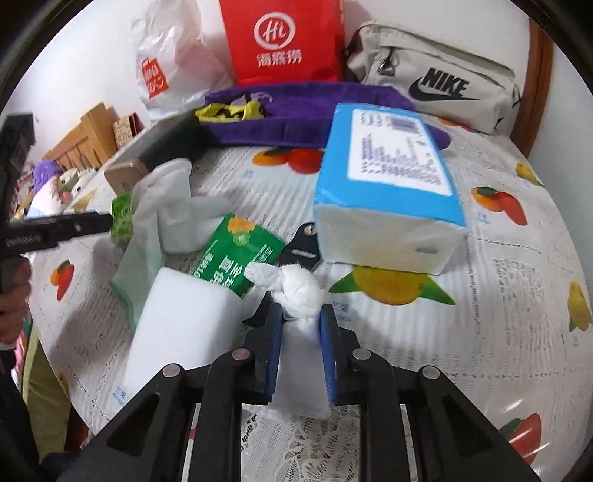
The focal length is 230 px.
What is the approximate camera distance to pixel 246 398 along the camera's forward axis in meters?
0.061

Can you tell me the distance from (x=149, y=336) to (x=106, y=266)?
0.149 metres

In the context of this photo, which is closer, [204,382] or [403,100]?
[204,382]

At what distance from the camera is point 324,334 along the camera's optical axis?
0.092 meters

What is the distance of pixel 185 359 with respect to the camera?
0.089 meters

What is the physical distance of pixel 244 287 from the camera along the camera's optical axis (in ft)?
0.476

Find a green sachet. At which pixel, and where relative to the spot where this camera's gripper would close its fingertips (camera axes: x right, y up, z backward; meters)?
[237, 251], offset (-0.046, 0.037, -0.025)

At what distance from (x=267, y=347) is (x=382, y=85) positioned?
444mm

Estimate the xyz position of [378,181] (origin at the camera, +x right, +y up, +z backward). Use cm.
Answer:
(4.3, 3.9, -11.7)

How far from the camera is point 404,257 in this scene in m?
0.134

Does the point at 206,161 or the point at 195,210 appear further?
the point at 206,161

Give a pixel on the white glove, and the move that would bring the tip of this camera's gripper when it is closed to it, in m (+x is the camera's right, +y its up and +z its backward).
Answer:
(174, 201), offset (-0.095, 0.074, -0.018)

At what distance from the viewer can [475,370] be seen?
0.319ft

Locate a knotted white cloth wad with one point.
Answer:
(300, 292)

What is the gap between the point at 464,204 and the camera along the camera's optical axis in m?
0.181

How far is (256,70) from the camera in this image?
36.2 centimetres

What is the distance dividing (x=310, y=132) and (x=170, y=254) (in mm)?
193

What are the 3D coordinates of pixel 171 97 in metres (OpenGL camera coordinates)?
(-0.293, 0.348, -0.364)

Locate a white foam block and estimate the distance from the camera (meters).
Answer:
(184, 322), 0.099 meters

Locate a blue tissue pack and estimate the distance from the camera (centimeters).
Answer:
(388, 178), 11.8 centimeters

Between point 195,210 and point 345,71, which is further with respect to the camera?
point 345,71

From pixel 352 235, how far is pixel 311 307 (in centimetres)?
4.7
